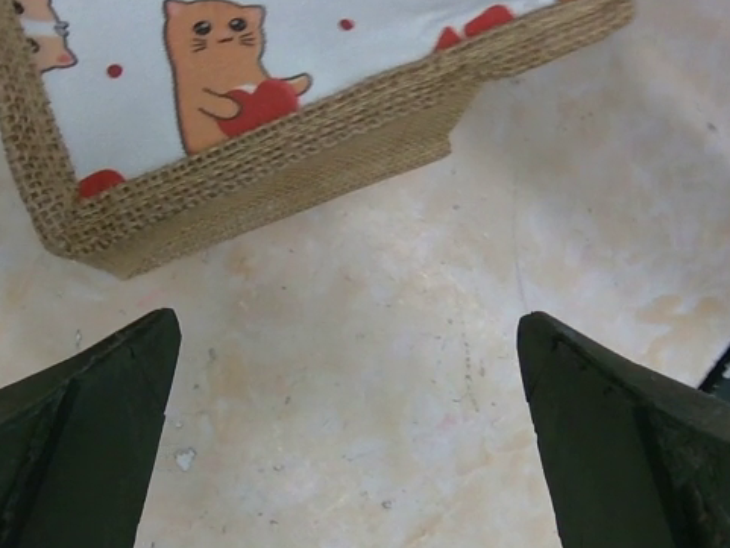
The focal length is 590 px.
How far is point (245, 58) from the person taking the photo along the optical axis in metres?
0.138

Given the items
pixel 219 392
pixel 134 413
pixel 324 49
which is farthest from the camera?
pixel 219 392

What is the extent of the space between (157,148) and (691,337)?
0.290m

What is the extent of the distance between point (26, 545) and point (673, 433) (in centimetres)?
9.0

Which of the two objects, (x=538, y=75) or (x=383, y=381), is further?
(x=538, y=75)

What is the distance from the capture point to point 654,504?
0.281 feet

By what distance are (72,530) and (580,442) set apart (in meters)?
0.089

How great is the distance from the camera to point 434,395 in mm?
275

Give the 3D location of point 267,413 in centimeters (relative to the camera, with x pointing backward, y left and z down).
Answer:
(-25.4, 4.2, 6.0)

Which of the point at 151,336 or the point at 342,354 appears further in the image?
the point at 342,354

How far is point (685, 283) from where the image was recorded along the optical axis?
31.4 cm

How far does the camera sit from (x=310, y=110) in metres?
0.139

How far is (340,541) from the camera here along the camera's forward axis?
0.260 meters

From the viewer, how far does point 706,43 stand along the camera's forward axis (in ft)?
1.073

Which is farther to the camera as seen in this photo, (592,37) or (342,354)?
(342,354)

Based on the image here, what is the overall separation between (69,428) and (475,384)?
21.3cm

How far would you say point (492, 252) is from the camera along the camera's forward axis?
0.939 ft

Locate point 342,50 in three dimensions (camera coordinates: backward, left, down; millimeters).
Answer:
(-146, 6, -56)

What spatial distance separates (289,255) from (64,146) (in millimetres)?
141

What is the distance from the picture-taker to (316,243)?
26.4 cm

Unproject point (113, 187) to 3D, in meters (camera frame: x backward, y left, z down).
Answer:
(-0.125, 0.054, -0.019)

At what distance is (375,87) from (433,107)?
0.057ft

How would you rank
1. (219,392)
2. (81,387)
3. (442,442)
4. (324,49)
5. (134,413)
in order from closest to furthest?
(81,387), (134,413), (324,49), (219,392), (442,442)
